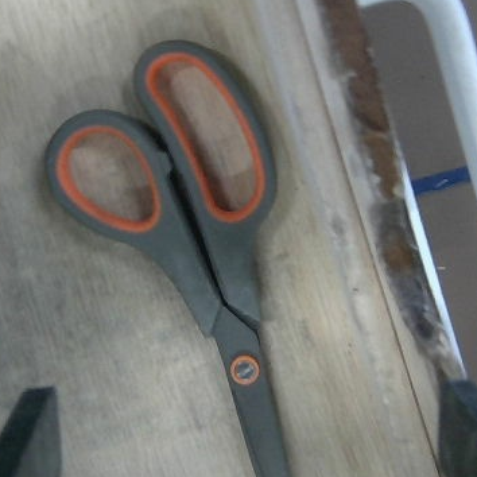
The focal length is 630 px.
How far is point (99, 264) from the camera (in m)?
0.235
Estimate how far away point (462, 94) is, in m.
0.188
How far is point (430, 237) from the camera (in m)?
0.345
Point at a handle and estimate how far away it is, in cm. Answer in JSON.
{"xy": [202, 115], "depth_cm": 22.9}
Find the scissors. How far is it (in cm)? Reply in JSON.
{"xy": [193, 228], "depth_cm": 22.7}
